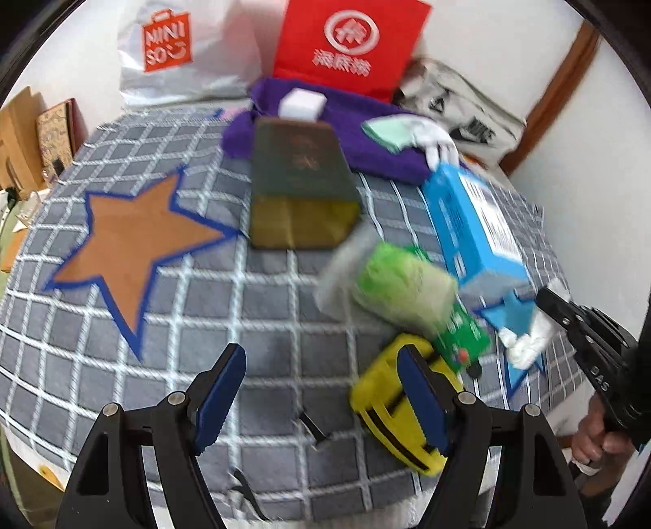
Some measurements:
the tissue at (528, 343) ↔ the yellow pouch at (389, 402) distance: 6 inches
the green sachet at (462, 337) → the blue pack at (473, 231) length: 4 inches
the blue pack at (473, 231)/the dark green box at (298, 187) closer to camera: the dark green box
